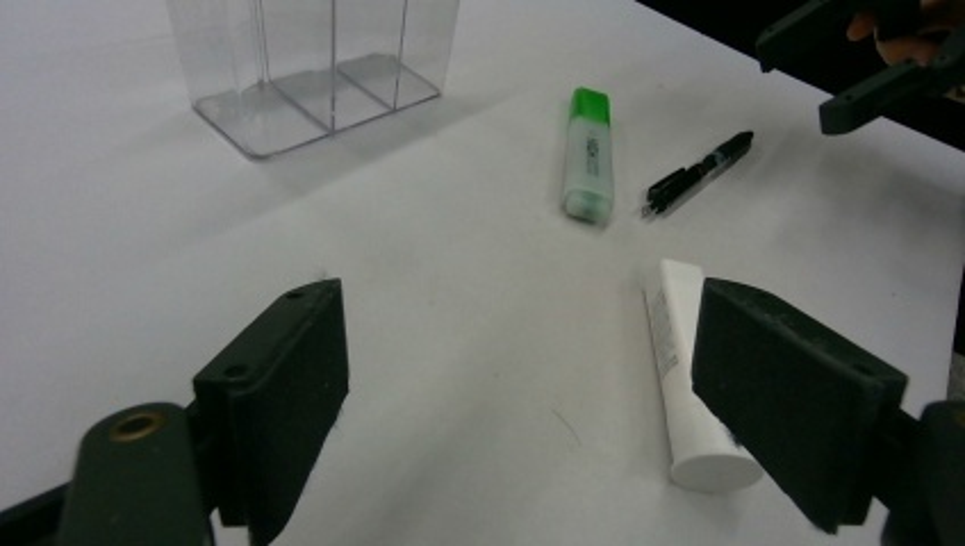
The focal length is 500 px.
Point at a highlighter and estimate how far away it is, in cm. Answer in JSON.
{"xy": [588, 178], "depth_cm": 24.5}
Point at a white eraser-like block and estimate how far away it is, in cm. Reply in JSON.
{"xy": [715, 467], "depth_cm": 15.0}
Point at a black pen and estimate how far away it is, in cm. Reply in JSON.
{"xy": [729, 153], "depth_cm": 30.7}
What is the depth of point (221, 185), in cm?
21.0
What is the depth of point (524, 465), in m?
0.156
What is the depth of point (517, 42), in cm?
38.0
